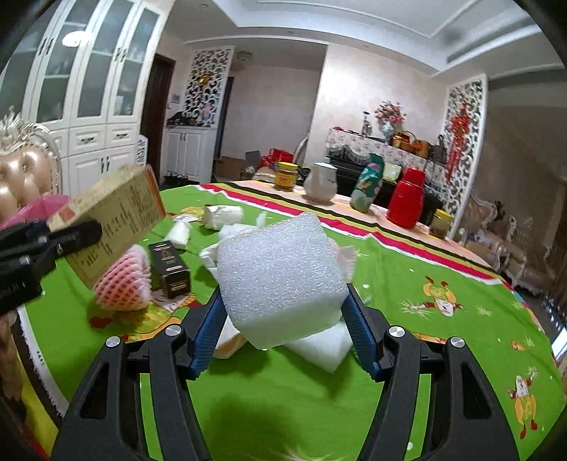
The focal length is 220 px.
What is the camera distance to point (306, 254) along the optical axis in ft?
0.356

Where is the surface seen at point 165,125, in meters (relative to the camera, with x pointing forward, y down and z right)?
(2.805, -1.739, -1.924)

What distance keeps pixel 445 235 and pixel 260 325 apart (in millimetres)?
931

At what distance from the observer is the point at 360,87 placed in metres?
2.233

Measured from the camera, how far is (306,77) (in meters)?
3.197

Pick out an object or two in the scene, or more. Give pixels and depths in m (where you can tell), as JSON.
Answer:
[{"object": "padded chair", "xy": [25, 170]}, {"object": "small black box", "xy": [170, 268], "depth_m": 0.248}, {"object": "red thermos", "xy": [406, 199], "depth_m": 0.739}, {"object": "yellow-lidded jar", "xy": [286, 176], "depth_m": 0.852}, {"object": "white foam block", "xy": [280, 280], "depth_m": 0.101}, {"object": "white teapot", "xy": [321, 186], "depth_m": 0.772}]

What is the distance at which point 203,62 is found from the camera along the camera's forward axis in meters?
2.620

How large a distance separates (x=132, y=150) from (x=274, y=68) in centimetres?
309.2

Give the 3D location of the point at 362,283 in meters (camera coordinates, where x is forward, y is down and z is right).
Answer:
(0.376, 0.089, 0.141)

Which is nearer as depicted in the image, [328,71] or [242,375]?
[242,375]

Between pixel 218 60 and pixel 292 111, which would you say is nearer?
pixel 218 60

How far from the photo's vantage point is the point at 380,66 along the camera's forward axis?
2.041 m

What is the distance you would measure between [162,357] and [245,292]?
2.00 inches

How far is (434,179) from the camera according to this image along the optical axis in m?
2.184

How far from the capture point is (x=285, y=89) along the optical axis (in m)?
3.352

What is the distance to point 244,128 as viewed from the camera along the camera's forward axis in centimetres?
381.7

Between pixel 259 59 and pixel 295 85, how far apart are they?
33.17 inches

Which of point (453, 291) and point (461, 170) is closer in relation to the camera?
point (453, 291)
